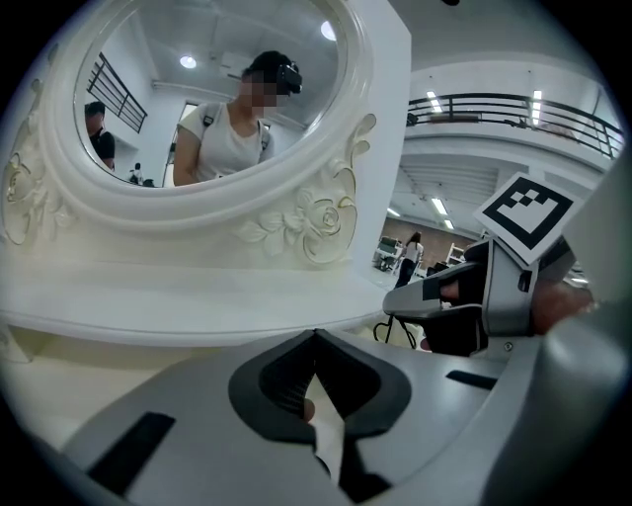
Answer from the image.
Q: Assess if the surface at (282, 216) is at a larger distance from the camera than the surface at (340, 337). (yes/no)
A: yes
Q: Find the distance between the surface at (340, 337) and the surface at (178, 295). Roughly is fine.
A: 6 in
Q: More than 4 in between the camera and the surface at (267, 185)? (yes/no)
A: yes
Q: Which one's further back, the surface at (332, 247) or the surface at (305, 338)?
A: the surface at (332, 247)
Q: Which of the surface at (178, 295) and the surface at (394, 251) is at the front, depth-wise?
A: the surface at (178, 295)
Q: How much distance lies between the surface at (305, 338) and the surface at (282, 216), point to point? Roughly is fine.
A: 7 in
Q: Between the surface at (267, 185) and the surface at (394, 251), what's the distance? Roughly is fine.
A: 184 in
